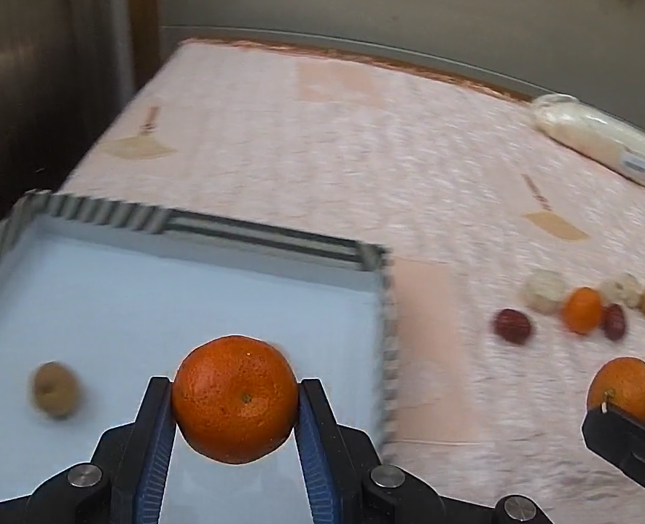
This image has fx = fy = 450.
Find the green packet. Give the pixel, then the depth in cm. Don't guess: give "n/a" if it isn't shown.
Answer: n/a
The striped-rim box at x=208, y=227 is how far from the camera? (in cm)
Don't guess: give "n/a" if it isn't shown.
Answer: 24.7 centimeters
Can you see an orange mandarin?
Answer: Yep
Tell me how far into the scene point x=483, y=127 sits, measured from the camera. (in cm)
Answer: 51.3 centimeters
